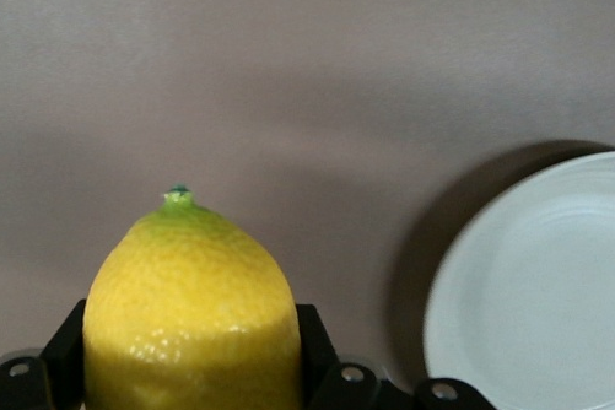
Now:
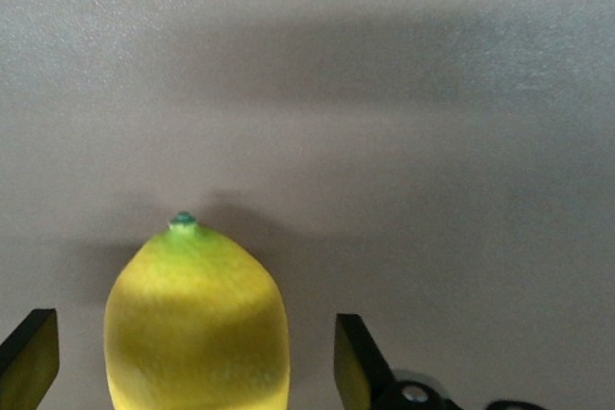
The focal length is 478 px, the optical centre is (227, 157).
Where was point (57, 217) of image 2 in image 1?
out of view
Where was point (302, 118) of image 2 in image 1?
[51, 72]
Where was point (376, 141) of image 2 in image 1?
[99, 96]
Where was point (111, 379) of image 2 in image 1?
moved
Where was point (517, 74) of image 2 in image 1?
[192, 64]
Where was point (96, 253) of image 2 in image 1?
out of view
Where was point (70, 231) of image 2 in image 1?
out of view
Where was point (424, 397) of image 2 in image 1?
on the gripper
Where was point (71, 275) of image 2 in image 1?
out of view
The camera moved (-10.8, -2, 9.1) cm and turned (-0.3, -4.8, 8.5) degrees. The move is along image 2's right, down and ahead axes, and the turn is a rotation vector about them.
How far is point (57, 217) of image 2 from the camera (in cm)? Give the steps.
In image 1: out of view, so can't triangulate
Depth by eye ≈ 18.7 cm
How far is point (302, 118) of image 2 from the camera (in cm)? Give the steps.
In image 1: (51, 72)
Lens distortion: small
Corrected for the turn = (51, 72) rotated by (0.3, 4.8, -8.5) degrees = (85, 95)
Parallax in x = 85 − 302 = -217 px
Pixels from centre = 85 − 227 = -142 px
Depth = (focal length × move right − pixels from centre × move ahead) / parallax = (478 × (-10.8) − (-142) × 9.1) / (-217) = (-5162.4 − (-1292.2)) / (-217) = -3870.2 / (-217) = 17.8 cm
